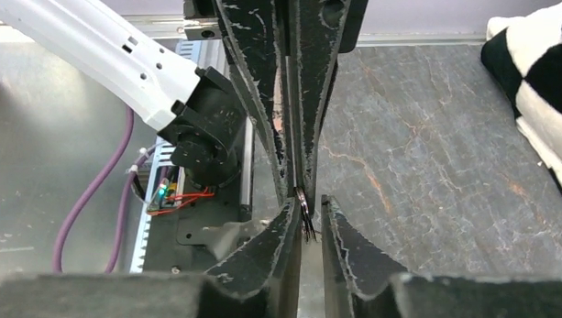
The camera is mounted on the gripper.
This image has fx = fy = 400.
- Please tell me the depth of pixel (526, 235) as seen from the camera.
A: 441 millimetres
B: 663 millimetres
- A
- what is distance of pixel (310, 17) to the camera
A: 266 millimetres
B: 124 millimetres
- B
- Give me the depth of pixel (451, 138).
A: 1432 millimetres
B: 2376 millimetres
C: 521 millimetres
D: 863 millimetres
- C
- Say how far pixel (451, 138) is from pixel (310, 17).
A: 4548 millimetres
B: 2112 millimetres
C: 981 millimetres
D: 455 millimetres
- D
